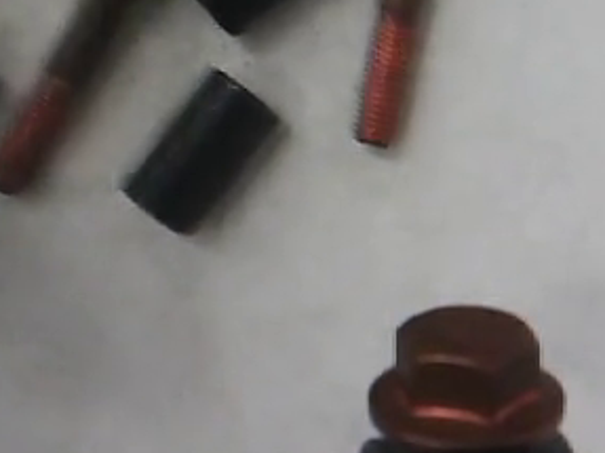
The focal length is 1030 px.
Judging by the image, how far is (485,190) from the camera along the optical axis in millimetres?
209

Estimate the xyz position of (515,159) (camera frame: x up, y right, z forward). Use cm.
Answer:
(1.4, 4.3, 20.7)

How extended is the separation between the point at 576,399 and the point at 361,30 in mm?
87

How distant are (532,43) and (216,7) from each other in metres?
0.065

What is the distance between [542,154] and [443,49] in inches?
1.17

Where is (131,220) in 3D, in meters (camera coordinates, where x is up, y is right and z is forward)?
(0.001, -0.035, 0.224)

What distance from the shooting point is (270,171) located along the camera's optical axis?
21.8 cm

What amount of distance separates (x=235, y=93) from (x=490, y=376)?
128 mm

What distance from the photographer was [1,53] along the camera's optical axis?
22.9 centimetres

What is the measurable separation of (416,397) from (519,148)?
0.380 feet

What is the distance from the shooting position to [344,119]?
0.215 metres

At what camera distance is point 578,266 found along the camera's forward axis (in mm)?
205

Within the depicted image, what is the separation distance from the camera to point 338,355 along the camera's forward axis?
0.216 metres

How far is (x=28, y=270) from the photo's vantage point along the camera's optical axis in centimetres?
22.9

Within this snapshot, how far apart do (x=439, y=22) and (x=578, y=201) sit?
47mm

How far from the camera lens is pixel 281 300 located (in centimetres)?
21.8

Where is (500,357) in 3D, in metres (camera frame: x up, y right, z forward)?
(-0.013, 0.019, 0.098)

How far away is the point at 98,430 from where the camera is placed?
226 mm
